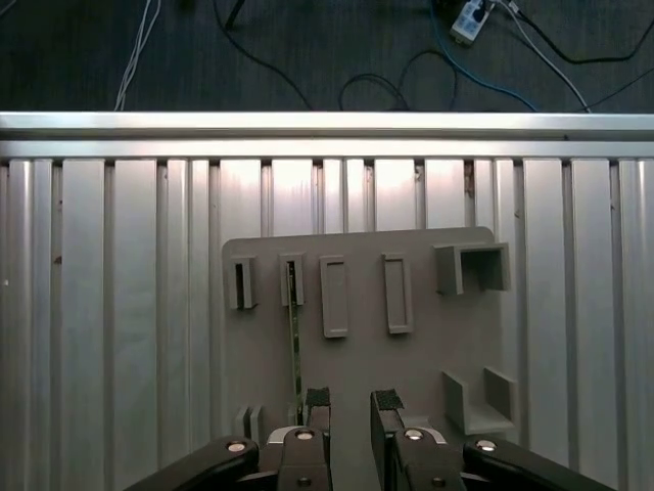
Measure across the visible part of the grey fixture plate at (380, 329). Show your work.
Real span ≈ 20.7 cm
Opposite edges: (227, 367), (501, 354)
Apparent span = √((501 − 227)² + (367 − 354)²) = 274 px
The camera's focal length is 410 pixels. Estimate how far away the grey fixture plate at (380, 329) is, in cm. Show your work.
Distance from the camera = focal length × real span / apparent span = 410 × 20.7 / 274 = 31.0 cm
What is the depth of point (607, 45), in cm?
121.3
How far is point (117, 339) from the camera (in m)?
0.302
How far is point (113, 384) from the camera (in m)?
0.301
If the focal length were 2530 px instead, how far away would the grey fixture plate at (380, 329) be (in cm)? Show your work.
Distance from the camera = focal length × real span / apparent span = 2530 × 20.7 / 274 = 191.1 cm
